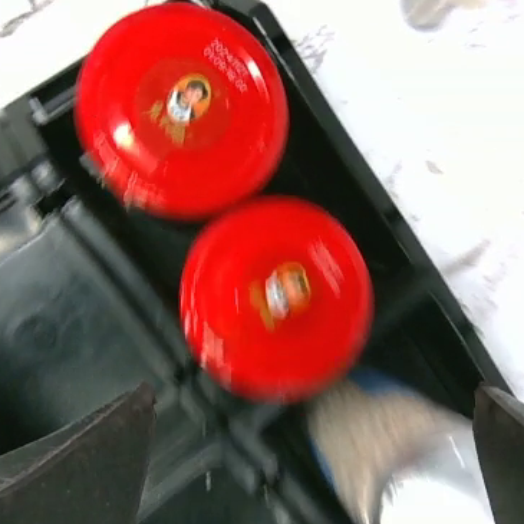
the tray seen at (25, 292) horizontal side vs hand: Left
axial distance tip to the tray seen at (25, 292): 0.13 meters
